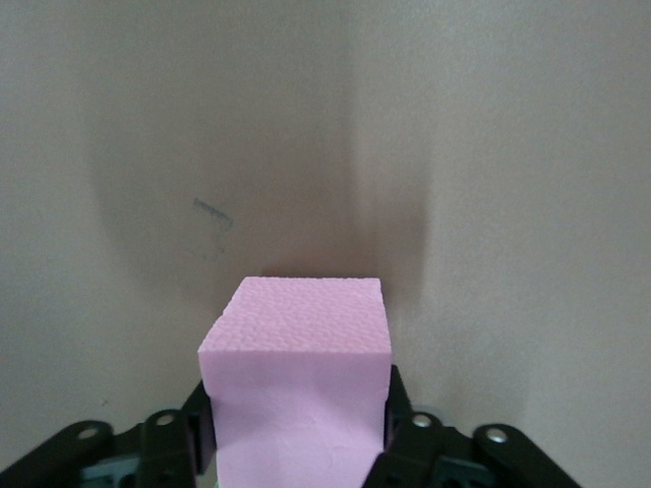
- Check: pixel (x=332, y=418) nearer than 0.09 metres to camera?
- Nope
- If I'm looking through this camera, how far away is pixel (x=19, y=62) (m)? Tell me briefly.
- 0.166 metres, roughly.
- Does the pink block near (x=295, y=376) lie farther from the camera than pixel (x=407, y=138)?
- Nope
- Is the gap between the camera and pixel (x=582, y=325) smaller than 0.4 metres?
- Yep
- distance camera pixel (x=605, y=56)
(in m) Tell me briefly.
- Maybe 0.148 metres.
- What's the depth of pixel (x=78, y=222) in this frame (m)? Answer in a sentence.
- The camera is 0.180 metres from pixel (x=78, y=222).
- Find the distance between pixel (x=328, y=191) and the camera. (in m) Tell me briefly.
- Estimated at 0.168 metres.
